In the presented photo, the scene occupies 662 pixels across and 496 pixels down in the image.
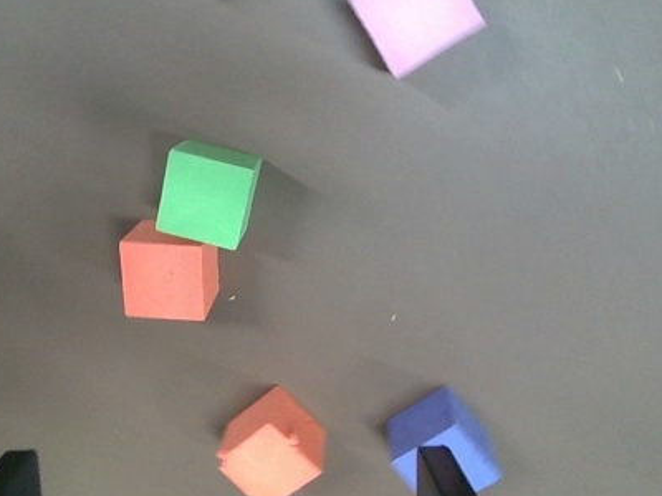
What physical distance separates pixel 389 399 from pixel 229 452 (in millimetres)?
139

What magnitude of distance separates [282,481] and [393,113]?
0.975ft

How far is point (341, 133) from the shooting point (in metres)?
0.476

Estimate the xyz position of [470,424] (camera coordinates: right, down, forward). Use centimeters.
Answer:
(10.8, 13.8, 51.9)

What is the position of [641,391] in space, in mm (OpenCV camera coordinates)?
(242, 112, 528)

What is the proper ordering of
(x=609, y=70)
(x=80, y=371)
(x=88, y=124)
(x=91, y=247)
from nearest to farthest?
(x=609, y=70) < (x=88, y=124) < (x=91, y=247) < (x=80, y=371)

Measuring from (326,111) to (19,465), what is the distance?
373 mm

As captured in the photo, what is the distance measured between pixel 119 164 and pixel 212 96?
0.307 ft

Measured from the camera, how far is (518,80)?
1.500ft

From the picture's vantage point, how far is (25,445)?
23.01 inches

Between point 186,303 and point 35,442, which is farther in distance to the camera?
point 35,442

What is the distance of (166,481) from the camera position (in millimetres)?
587

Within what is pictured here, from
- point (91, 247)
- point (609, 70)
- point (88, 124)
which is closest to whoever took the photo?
point (609, 70)

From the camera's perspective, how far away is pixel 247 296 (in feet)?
1.715

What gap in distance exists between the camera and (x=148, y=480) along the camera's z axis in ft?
1.929

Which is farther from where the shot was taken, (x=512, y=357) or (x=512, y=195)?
(x=512, y=357)

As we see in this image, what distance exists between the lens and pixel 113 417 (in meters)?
0.568

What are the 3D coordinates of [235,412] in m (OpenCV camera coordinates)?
(-0.084, 0.143, 0.558)

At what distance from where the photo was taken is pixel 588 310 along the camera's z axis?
0.509m

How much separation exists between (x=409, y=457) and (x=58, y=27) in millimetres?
419

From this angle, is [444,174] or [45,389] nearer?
[444,174]

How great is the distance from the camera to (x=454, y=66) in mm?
457

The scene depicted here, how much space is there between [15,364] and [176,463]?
17.1 cm
